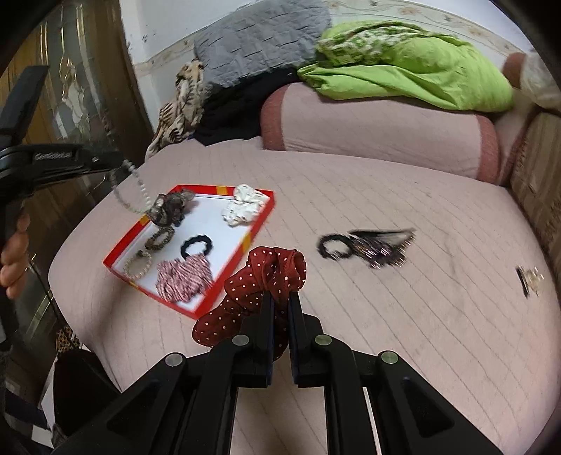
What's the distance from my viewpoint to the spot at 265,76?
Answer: 61.0 centimetres.
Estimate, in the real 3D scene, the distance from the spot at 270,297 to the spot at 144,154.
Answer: 139.4 centimetres.
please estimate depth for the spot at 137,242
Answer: 38.9 centimetres.
